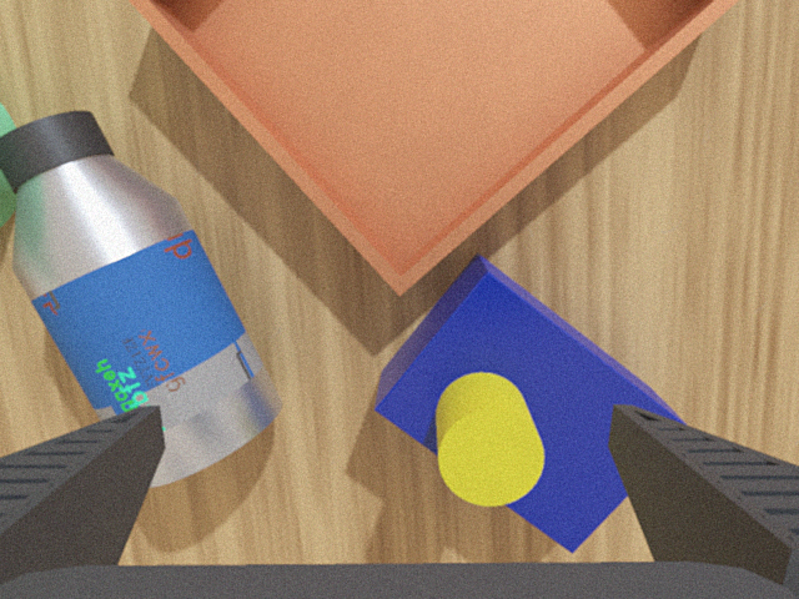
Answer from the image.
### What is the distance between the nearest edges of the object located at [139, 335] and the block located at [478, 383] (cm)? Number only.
3.1

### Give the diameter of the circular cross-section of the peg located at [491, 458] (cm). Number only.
2.7

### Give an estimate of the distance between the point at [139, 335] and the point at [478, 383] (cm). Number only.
9.5

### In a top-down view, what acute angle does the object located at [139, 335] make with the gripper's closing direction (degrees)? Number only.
65

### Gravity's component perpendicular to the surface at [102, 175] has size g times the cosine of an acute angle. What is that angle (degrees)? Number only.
61

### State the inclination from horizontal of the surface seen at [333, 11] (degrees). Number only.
0

